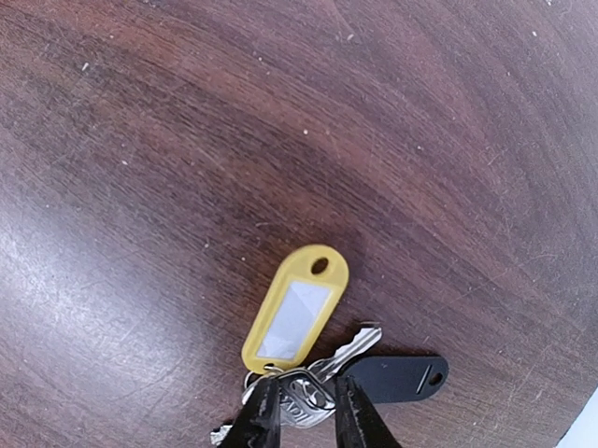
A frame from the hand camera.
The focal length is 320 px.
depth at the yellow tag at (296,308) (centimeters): 9.4
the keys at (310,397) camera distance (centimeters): 9.8
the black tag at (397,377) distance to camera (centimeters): 10.6
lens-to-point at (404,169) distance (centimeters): 10.1
